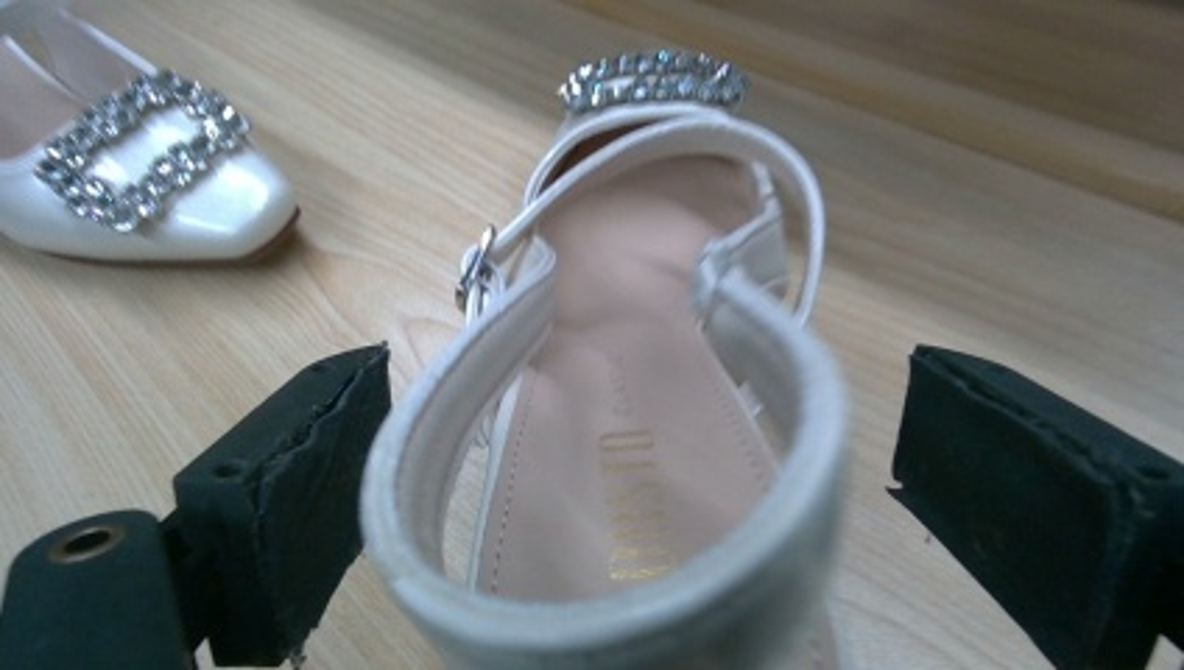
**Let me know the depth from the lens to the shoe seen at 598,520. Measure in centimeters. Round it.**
13 cm, roughly.

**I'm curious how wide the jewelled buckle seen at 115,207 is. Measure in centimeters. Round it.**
I'd put it at 6 cm.

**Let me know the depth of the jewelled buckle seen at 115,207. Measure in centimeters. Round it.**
Close to 19 cm.

